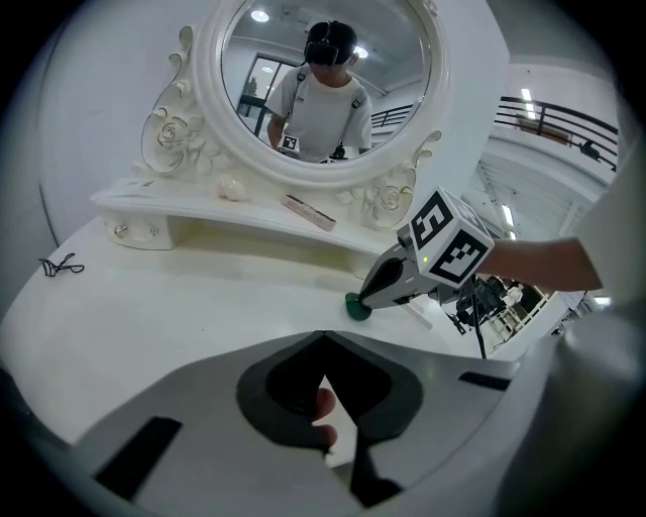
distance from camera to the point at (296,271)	300 millimeters
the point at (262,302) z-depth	213 millimeters
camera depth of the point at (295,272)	297 millimeters
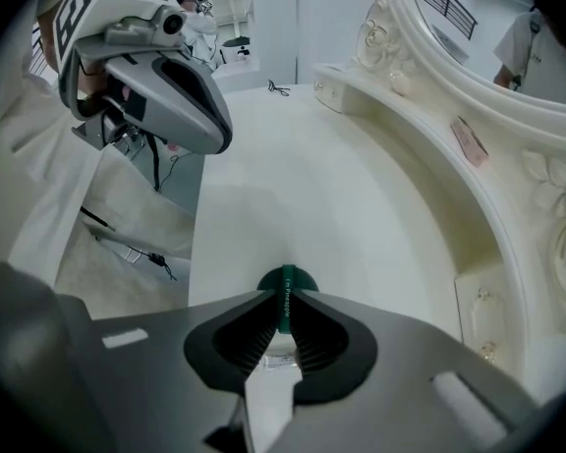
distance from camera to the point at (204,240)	156 millimeters
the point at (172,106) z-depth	62 millimeters
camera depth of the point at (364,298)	124 millimeters
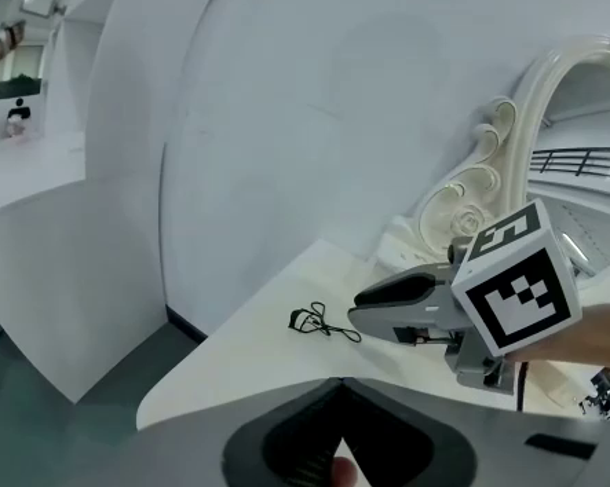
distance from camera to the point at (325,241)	482 millimeters
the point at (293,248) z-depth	522 millimeters
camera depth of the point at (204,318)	786 millimeters
